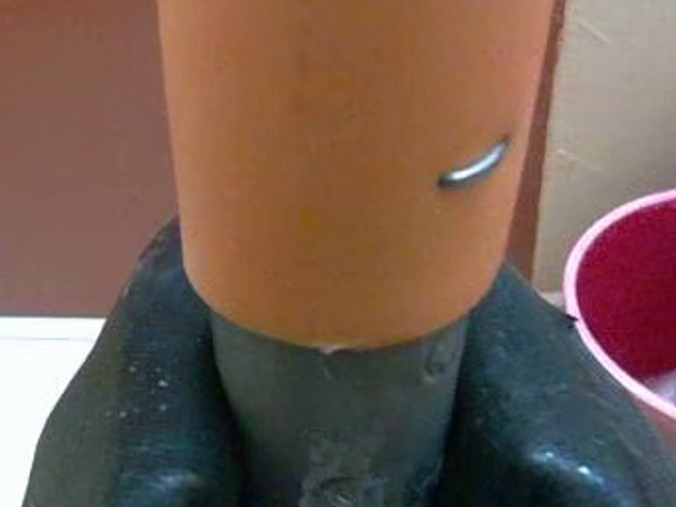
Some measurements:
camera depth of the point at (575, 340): 7.2 centimeters
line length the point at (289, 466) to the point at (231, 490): 0.5 centimeters
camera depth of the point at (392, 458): 6.7 centimeters
